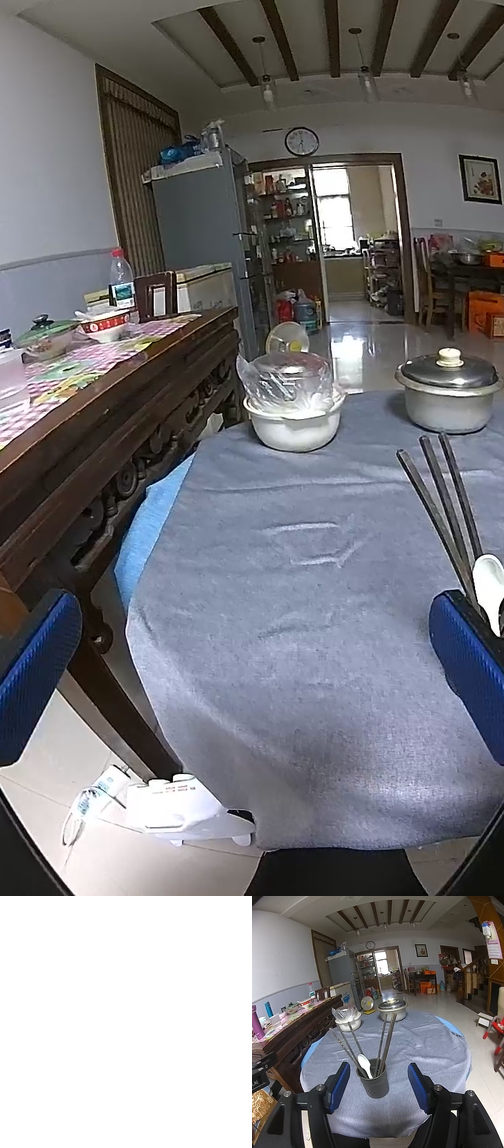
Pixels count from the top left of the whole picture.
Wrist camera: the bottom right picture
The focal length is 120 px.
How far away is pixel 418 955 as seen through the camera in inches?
159.62

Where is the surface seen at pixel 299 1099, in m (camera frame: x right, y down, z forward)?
(-0.058, 0.055, 0.059)

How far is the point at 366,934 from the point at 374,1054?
4870 mm

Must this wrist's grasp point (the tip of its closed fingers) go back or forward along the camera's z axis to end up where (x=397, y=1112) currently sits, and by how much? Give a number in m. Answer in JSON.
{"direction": "forward", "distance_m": 0.120}

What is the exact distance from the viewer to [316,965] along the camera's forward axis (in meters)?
2.333

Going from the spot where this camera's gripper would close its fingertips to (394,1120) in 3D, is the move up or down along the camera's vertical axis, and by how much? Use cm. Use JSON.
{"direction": "down", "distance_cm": 20.3}

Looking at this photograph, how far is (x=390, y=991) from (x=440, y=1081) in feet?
16.411

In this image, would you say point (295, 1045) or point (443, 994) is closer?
point (295, 1045)

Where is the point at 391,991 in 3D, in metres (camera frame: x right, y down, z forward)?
(0.575, -1.309, 4.999)

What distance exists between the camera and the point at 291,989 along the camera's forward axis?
5.083 ft

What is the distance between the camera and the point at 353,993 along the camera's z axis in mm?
2972

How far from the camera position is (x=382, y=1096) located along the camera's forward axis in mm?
301

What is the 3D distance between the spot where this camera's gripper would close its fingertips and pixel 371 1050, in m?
0.420

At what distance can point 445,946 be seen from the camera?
368.1cm

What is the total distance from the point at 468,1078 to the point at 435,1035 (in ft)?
2.507

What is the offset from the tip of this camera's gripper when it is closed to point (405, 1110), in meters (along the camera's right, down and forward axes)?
(0.072, 0.187, 0.121)

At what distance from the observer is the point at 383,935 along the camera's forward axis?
12.638 ft

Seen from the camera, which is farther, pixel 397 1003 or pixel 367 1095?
pixel 397 1003

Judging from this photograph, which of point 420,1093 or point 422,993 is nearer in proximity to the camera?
point 420,1093

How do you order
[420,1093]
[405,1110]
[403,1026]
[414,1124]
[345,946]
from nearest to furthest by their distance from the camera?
1. [420,1093]
2. [414,1124]
3. [405,1110]
4. [403,1026]
5. [345,946]

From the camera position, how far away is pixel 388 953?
434.3 cm

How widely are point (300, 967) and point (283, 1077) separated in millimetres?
2164

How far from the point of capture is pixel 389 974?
4.805 metres

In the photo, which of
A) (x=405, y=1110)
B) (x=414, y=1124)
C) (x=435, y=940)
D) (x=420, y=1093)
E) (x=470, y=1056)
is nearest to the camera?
(x=420, y=1093)

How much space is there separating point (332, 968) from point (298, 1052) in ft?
9.703

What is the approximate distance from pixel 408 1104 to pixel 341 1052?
0.404m

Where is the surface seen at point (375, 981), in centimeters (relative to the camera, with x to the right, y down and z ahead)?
(-9.8, -164.2, 469.3)
